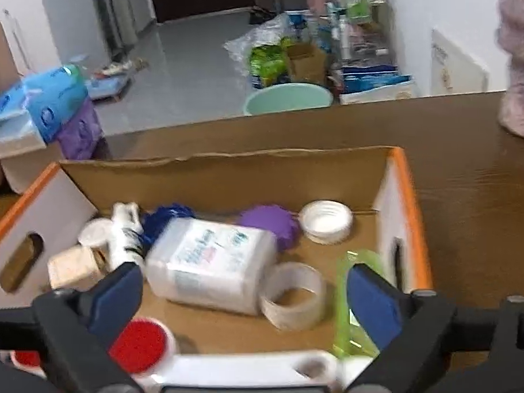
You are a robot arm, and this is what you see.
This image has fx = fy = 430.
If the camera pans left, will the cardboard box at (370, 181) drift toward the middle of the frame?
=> no
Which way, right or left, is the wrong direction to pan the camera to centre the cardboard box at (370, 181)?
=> left
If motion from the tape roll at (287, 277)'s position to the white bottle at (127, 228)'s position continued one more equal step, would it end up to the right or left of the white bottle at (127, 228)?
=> left
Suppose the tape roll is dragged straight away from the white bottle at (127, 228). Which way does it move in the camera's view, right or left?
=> right
